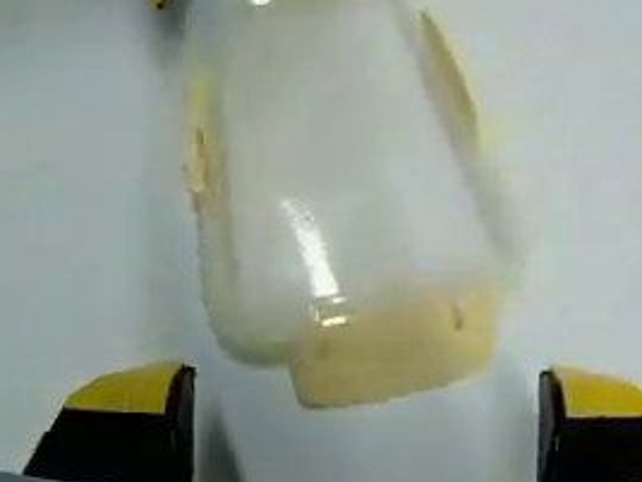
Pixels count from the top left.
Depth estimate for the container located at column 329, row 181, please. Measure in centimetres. 18.7 centimeters
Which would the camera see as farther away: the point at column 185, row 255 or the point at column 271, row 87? the point at column 271, row 87
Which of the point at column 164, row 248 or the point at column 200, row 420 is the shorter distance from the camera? the point at column 200, row 420
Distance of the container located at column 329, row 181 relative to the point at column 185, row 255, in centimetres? 5.9 centimeters
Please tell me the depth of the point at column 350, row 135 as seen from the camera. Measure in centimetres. 19.7 centimeters
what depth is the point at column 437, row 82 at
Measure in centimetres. 20.8 centimeters
